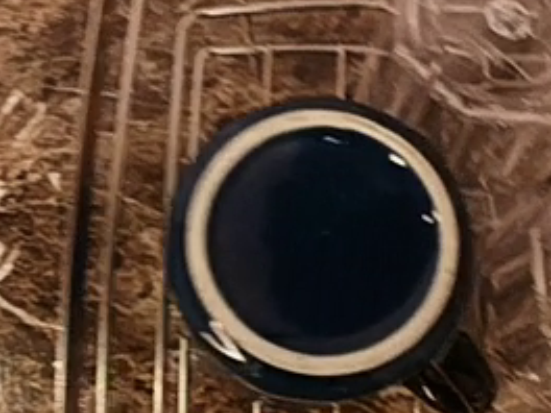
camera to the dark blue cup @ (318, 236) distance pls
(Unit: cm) 18.2 centimetres
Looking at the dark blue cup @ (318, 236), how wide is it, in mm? 80 millimetres
